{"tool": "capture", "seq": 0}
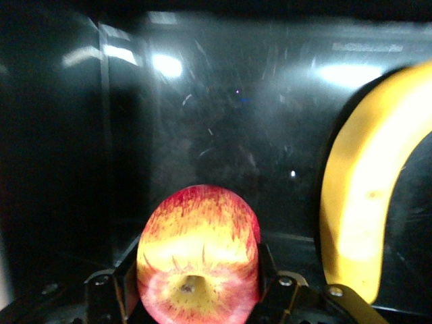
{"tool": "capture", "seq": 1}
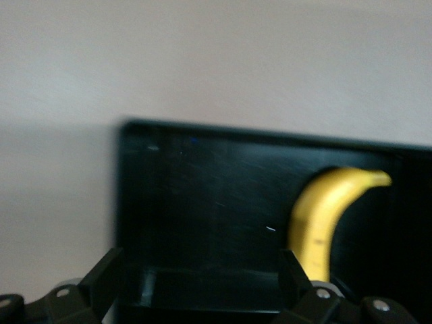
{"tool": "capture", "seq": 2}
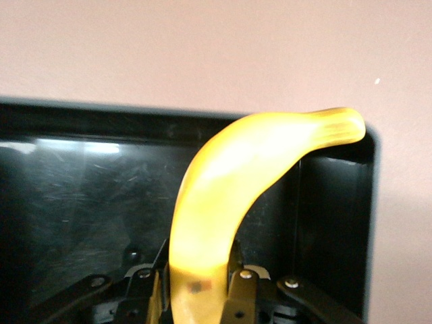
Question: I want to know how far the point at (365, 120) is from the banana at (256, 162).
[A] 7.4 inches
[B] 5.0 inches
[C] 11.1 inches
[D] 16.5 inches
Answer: [A] 7.4 inches

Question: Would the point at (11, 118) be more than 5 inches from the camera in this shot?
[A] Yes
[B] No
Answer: [A] Yes

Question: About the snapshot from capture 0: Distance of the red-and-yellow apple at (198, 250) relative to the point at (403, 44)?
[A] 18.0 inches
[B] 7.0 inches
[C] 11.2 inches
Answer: [B] 7.0 inches

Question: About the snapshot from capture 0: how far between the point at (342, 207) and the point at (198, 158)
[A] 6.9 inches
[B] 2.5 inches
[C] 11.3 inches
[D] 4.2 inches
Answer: [D] 4.2 inches

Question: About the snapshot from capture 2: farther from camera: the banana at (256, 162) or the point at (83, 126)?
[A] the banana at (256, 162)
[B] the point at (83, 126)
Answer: [B] the point at (83, 126)

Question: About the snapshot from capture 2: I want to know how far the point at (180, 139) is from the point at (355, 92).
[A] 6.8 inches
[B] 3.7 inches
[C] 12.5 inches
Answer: [A] 6.8 inches

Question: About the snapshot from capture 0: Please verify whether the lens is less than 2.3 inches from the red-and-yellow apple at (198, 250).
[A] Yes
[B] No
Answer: [B] No

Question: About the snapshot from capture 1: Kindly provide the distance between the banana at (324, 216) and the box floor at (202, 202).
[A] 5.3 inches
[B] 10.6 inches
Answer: [A] 5.3 inches

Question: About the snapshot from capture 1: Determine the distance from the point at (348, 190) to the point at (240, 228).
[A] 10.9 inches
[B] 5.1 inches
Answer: [B] 5.1 inches

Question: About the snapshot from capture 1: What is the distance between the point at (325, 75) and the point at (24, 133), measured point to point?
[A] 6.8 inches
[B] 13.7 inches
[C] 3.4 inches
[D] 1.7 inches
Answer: [B] 13.7 inches

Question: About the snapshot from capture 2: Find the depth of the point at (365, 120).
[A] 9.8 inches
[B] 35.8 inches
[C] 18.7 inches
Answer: [A] 9.8 inches

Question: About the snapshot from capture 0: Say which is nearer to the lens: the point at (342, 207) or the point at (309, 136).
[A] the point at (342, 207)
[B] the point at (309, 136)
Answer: [A] the point at (342, 207)

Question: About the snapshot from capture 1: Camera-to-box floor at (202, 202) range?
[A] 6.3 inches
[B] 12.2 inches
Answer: [B] 12.2 inches

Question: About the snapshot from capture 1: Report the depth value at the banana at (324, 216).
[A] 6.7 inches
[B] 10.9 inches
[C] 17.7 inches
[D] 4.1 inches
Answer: [B] 10.9 inches

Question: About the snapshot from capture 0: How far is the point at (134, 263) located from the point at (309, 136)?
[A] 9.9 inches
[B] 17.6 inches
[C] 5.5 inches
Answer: [C] 5.5 inches

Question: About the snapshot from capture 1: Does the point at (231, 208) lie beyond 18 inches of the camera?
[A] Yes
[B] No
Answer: [B] No

